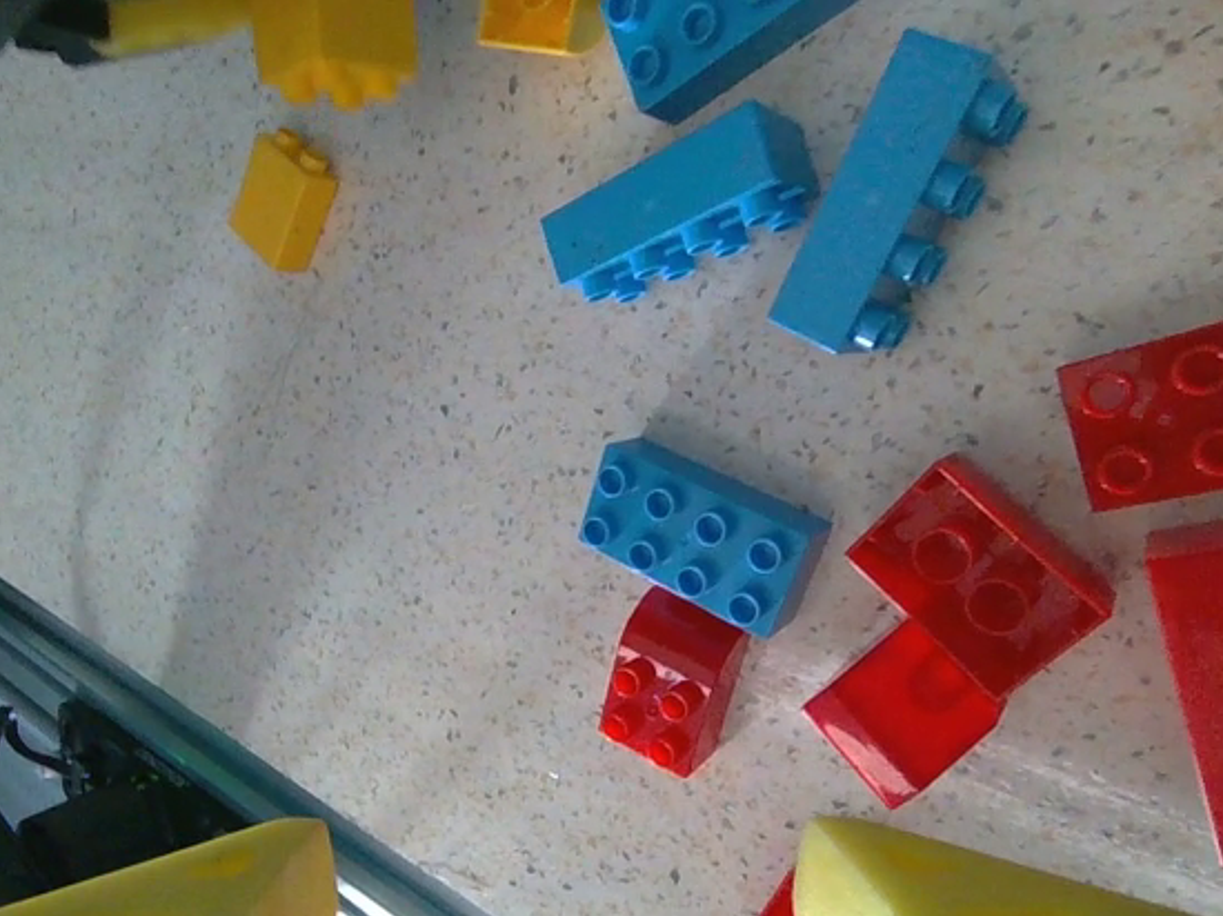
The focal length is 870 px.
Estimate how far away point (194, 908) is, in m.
0.07
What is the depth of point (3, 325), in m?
0.48
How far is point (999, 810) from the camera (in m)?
0.22
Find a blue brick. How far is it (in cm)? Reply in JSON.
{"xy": [943, 105], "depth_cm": 17.2}
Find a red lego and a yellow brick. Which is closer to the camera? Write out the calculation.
Red lego: pixel (1161, 412), depth ≈ 17.0 cm
Yellow brick: pixel (287, 190), depth ≈ 30.8 cm
Depths: 17.0 < 30.8
Closer to the camera: red lego
